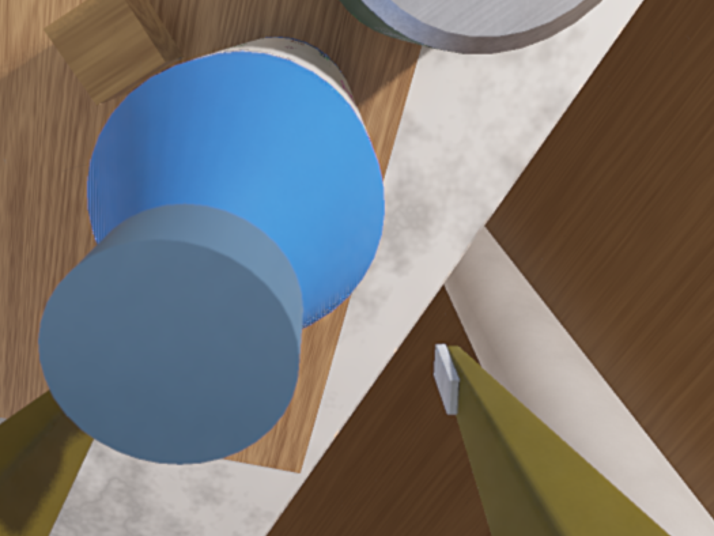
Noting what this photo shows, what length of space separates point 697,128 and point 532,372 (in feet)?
0.94

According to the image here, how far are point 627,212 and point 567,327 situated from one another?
0.424ft

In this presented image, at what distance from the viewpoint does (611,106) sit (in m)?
0.72

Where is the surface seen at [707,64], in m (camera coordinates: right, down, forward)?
(0.352, -0.205, 0.596)

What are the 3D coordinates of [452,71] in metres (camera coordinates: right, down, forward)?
(0.039, -0.080, 0.238)

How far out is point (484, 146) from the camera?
251 mm

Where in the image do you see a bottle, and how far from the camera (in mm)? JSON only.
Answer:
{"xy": [206, 280], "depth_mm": 65}

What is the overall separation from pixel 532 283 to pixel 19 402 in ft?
1.82

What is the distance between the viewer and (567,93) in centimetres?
24.4

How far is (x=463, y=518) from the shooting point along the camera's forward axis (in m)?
0.61

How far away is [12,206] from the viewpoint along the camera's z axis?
0.816 feet

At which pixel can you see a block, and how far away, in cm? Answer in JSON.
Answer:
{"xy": [113, 41], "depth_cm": 19.7}

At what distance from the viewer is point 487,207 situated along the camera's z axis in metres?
0.26

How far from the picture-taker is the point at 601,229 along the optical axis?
627 mm

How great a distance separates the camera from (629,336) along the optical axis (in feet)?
1.71
